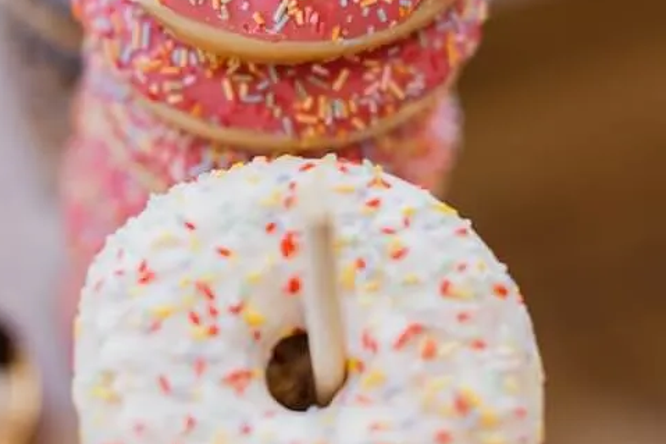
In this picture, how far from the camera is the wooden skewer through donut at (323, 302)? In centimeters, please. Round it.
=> Around 45 centimeters
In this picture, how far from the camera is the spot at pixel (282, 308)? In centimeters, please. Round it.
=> Around 47 centimeters
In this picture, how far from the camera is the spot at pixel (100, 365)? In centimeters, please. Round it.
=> Around 46 centimeters
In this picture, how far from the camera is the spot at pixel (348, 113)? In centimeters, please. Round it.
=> Around 52 centimeters
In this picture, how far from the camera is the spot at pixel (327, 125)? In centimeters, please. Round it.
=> Around 52 centimeters
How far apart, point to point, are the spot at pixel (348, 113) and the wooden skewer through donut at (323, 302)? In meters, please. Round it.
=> Around 0.08 meters
